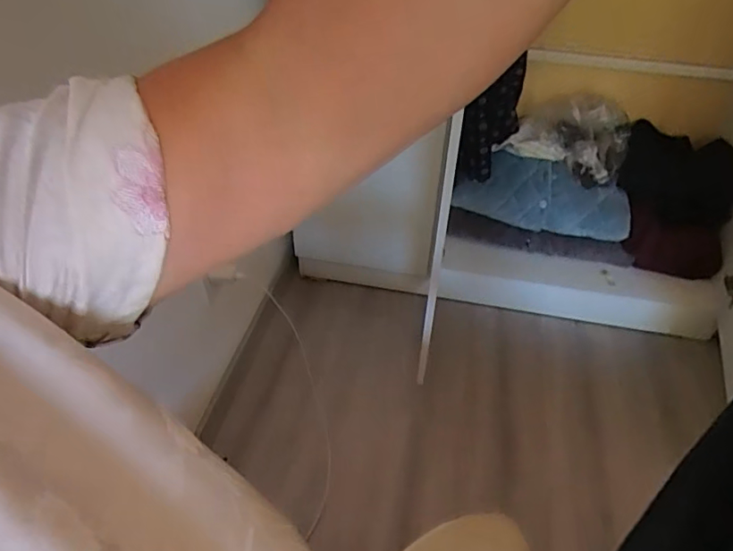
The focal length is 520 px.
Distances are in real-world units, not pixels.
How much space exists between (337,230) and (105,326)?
111.9 cm

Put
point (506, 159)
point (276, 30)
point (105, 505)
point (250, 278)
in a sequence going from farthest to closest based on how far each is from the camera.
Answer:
point (506, 159) → point (250, 278) → point (276, 30) → point (105, 505)

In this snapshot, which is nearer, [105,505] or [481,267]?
[105,505]

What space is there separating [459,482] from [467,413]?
171 millimetres

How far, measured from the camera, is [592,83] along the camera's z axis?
4.547 ft

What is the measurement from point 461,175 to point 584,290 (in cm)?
45.2

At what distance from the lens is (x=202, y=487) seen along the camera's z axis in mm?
198

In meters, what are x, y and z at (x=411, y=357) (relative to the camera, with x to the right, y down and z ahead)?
(0.118, 0.214, 1.364)

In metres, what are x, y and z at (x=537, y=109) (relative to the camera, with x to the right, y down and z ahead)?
(0.474, -0.459, 1.442)

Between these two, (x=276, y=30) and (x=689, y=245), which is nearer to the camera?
(x=276, y=30)

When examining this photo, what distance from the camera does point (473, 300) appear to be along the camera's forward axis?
4.752 ft

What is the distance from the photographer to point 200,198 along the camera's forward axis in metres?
0.217

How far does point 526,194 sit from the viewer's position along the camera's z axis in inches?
53.68

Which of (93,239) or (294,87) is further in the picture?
(294,87)

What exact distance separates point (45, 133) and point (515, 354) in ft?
4.374

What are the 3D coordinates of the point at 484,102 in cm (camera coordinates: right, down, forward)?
(25.4, -37.4, 112.7)

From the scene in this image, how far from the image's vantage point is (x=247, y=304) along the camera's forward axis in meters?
1.096

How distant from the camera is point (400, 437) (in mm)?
1268

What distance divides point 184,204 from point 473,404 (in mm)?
1202

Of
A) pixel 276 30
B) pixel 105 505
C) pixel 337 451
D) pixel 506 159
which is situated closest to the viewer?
pixel 105 505

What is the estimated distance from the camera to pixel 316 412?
3.827 ft

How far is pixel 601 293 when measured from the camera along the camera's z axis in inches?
53.56

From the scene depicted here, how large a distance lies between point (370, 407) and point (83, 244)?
1.178 metres
